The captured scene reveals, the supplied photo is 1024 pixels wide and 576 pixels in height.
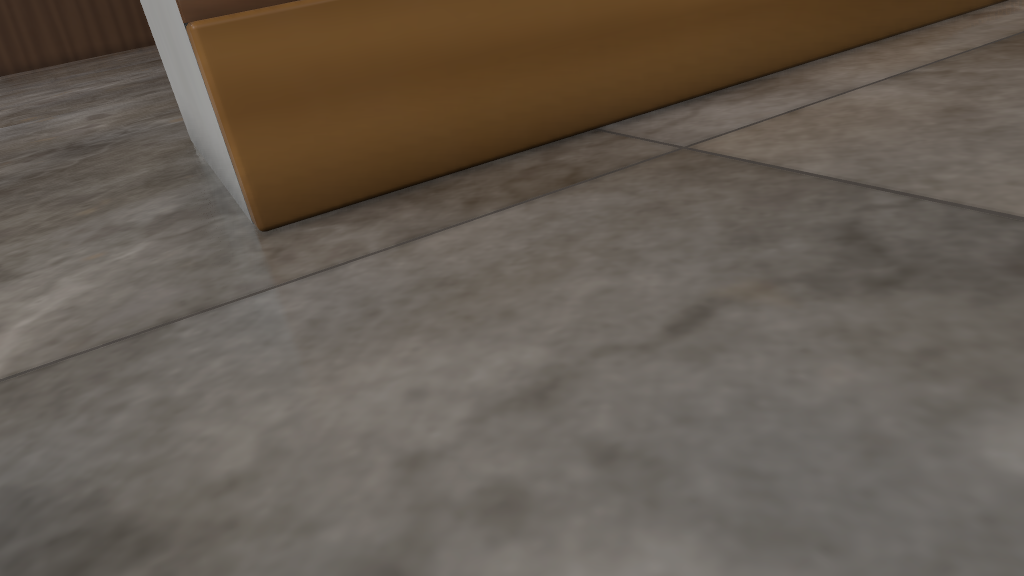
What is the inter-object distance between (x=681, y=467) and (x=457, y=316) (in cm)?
9.3

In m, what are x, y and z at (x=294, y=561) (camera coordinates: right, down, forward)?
(-0.040, 0.050, 0.134)

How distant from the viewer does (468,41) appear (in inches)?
13.38

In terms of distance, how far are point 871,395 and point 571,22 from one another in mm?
267

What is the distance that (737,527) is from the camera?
0.403 feet

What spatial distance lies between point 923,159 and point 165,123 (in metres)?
0.668

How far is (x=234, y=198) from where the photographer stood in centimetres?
38.5

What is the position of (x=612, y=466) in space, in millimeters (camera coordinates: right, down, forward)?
(20, 35, 142)

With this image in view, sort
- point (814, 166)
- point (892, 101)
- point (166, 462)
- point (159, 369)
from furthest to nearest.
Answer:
point (892, 101) > point (814, 166) > point (159, 369) > point (166, 462)

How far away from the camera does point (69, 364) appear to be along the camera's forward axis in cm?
23.1

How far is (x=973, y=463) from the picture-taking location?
12.7 centimetres

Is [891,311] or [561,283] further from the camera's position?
[561,283]

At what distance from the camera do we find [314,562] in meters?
0.133

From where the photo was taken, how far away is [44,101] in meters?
1.220

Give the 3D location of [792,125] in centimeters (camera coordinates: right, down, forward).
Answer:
(12.7, -7.4, 33.1)

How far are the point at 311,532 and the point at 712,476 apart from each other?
0.077 m

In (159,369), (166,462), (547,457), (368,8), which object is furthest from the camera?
(368,8)

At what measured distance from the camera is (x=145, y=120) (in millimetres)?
756

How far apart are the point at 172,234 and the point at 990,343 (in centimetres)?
32.8

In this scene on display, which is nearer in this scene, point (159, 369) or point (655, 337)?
point (655, 337)

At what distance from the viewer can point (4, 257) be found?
1.189 ft

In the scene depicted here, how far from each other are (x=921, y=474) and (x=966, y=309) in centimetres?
6.3
